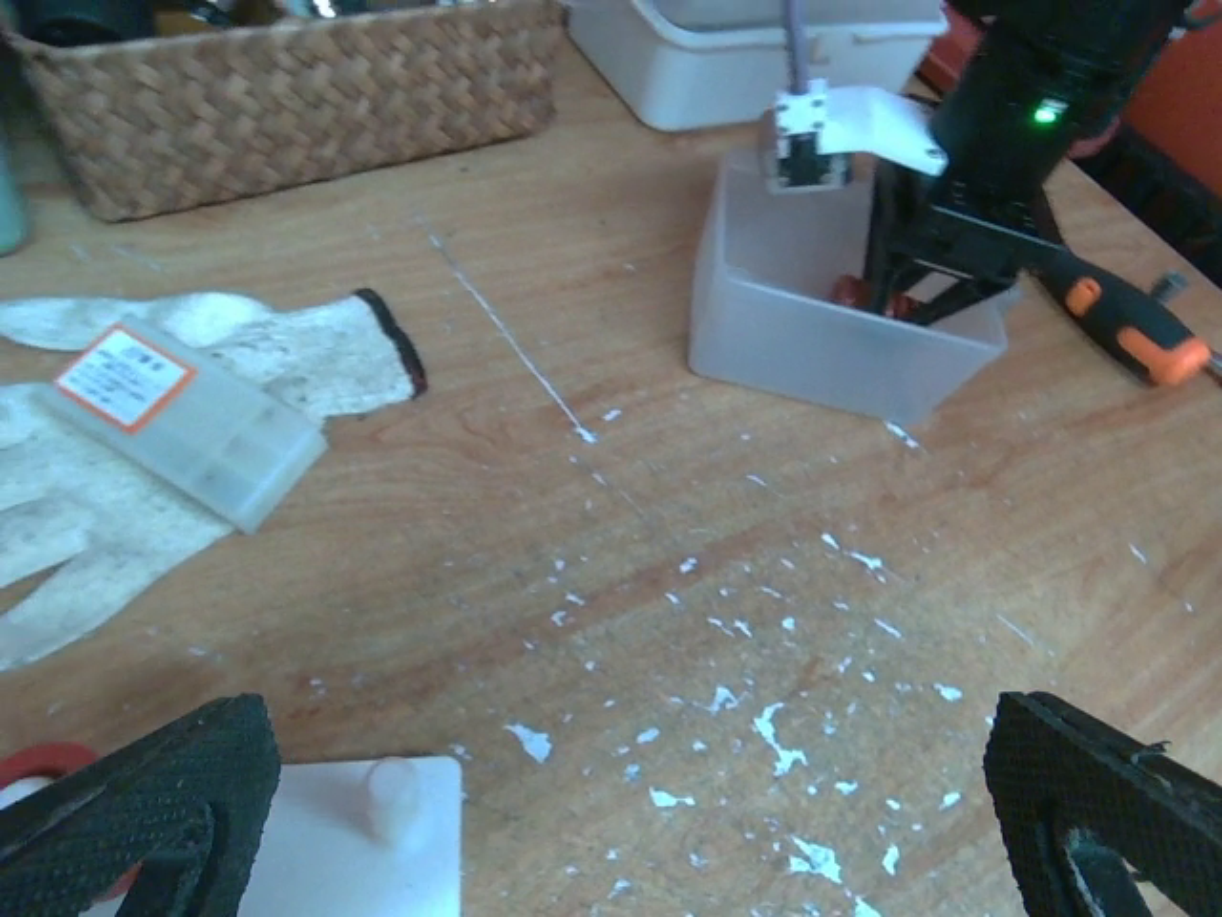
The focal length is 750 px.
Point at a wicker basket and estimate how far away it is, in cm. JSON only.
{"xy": [184, 123], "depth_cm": 33.7}
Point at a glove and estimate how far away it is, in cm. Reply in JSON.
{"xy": [83, 507], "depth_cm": 27.2}
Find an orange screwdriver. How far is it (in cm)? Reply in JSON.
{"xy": [1127, 319], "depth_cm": 46.8}
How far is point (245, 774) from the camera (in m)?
0.089
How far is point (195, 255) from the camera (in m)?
0.362
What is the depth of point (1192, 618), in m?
0.372
